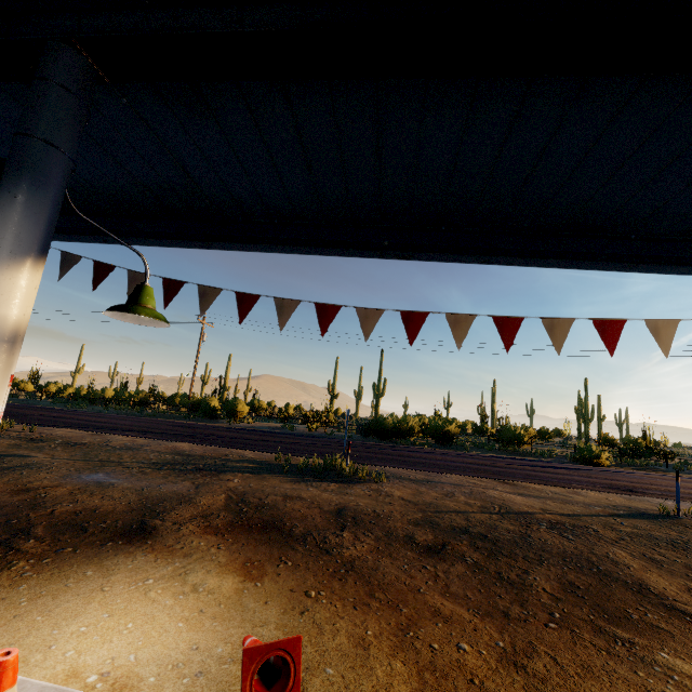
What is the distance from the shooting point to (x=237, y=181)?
11.8 ft

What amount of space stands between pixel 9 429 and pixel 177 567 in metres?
12.5

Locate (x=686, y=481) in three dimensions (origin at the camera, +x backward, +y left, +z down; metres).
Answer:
(-15.38, -15.11, 6.03)

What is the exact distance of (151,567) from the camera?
3.98m

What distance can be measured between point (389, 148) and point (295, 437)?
17.1m

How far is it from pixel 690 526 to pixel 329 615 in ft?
30.1

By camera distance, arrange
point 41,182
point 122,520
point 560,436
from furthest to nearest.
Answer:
point 560,436
point 122,520
point 41,182

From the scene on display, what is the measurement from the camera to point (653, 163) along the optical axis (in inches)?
109

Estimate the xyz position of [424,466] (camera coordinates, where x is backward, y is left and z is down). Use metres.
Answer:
(-12.23, -2.77, 4.26)

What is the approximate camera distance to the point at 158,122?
2.92 m

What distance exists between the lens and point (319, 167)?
3242 mm

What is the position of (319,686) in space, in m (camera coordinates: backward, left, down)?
(-2.60, 0.20, 2.55)

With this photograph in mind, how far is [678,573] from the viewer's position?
5.29 metres

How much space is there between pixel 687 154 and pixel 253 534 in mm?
6377

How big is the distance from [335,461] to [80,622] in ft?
25.9

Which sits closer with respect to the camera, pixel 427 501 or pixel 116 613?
pixel 116 613

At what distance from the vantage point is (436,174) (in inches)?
125

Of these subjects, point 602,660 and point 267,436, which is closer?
point 602,660

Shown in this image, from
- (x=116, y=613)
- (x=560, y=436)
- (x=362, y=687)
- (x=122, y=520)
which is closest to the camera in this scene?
(x=362, y=687)

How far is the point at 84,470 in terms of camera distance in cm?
773

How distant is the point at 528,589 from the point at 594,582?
1.13 m

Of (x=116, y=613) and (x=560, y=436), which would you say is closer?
(x=116, y=613)

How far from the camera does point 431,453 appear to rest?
16938 mm
